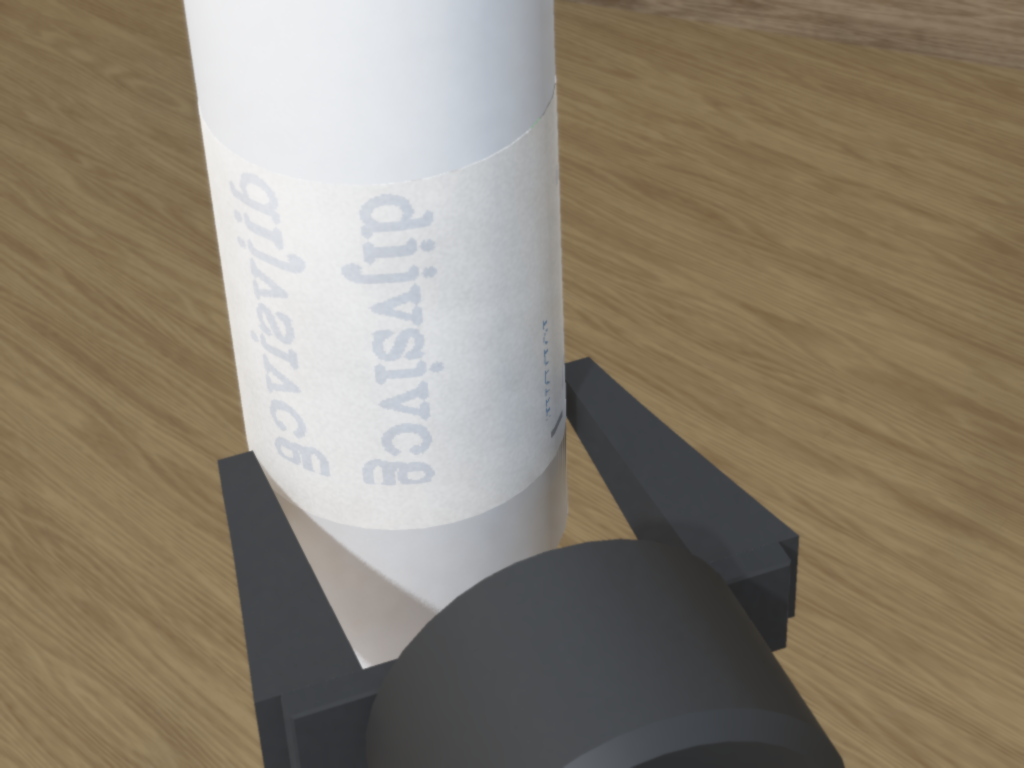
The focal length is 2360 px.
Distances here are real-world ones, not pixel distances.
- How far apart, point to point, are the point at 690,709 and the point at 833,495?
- ~178.2 cm
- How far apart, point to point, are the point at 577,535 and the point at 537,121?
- ~175.3 cm
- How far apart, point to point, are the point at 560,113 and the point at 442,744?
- ~248.1 cm
